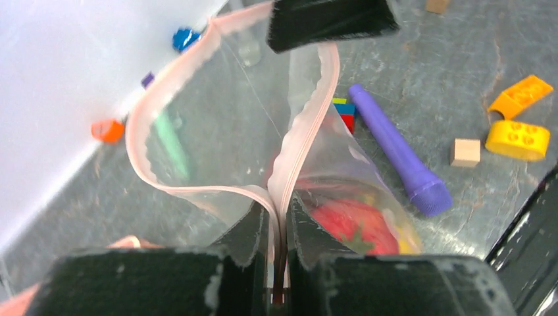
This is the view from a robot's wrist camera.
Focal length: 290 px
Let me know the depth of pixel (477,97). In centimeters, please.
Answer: 42.5 cm
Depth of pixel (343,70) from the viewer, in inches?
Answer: 20.2 in
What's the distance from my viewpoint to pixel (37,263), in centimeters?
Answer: 58.8 cm
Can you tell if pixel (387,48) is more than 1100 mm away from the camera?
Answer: nope
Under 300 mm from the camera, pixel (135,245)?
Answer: nope
